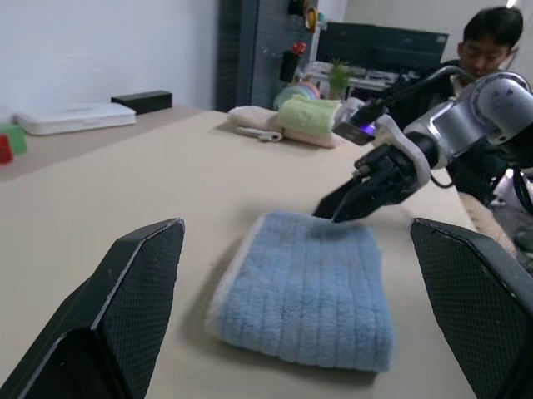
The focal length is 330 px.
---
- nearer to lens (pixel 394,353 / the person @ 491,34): pixel 394,353
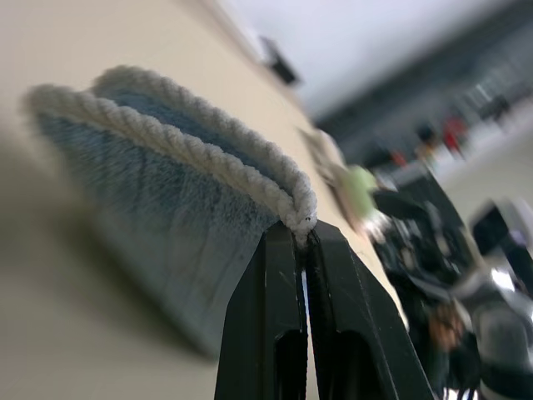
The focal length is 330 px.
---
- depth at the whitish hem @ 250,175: 89mm
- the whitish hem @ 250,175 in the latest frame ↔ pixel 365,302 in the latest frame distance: 44mm
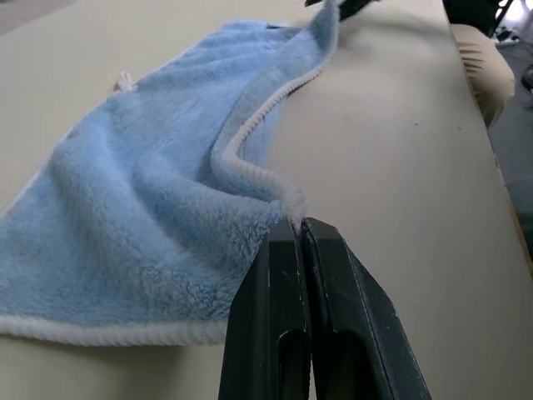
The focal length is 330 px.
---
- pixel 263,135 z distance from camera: 257mm
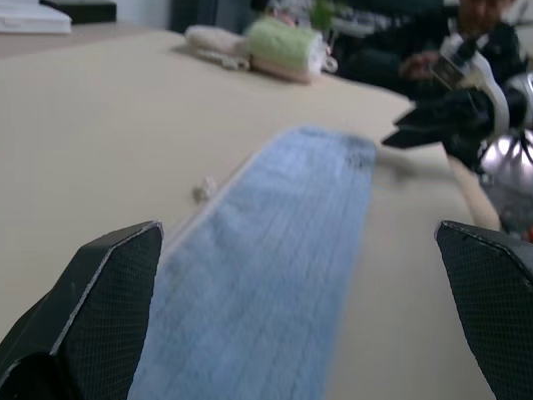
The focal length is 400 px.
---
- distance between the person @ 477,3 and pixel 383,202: 911mm
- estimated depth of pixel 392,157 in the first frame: 326mm
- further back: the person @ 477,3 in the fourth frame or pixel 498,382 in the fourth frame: the person @ 477,3 in the fourth frame
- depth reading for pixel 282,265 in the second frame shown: 70mm
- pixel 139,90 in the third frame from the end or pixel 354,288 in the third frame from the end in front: pixel 354,288 in the third frame from the end
